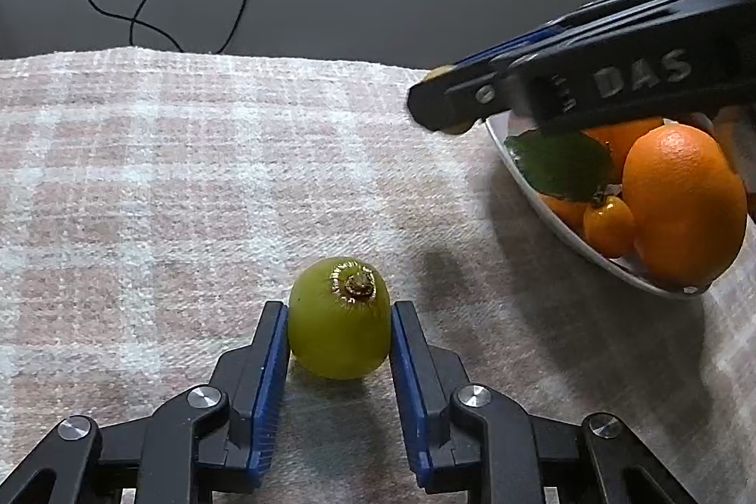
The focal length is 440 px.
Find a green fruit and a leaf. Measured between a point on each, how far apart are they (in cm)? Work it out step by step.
Green fruit: pixel (337, 301), depth ≈ 10.8 cm
Leaf: pixel (570, 167), depth ≈ 16.8 cm
Difference across the image ≈ 10.7 cm
Depth difference = 16.8 - 10.8 = 6.0 cm
Total distance = √(difference across the image² + depth difference²) = √(10.7² + 6.0²) = 12.3 cm
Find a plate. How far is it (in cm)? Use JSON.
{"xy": [633, 276], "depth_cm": 14.7}
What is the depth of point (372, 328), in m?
0.108
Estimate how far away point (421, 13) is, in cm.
55.8
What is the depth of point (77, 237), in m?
0.135
